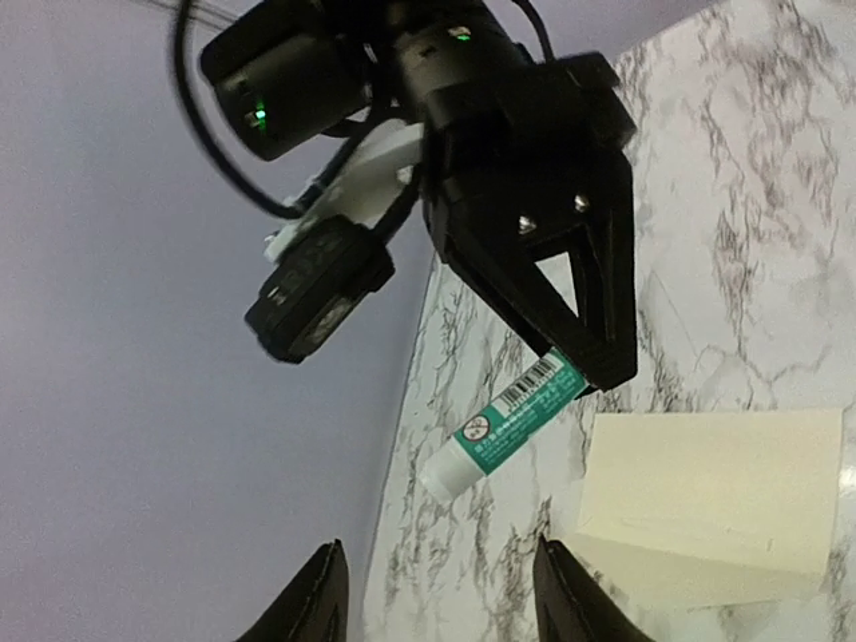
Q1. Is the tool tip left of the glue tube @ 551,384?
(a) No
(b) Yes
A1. (b)

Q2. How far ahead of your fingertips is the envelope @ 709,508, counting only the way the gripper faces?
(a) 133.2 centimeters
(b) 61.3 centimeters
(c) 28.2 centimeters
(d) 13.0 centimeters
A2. (d)

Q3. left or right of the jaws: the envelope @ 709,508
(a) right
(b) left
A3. (a)

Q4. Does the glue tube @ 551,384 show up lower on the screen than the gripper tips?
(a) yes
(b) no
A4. (b)

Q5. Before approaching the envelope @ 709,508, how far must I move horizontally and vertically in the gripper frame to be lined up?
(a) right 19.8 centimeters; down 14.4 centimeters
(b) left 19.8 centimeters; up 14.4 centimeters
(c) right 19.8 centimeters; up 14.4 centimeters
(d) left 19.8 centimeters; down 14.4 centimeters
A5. (a)

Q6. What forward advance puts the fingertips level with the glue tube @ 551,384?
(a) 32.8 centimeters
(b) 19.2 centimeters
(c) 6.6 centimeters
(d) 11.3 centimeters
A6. (c)

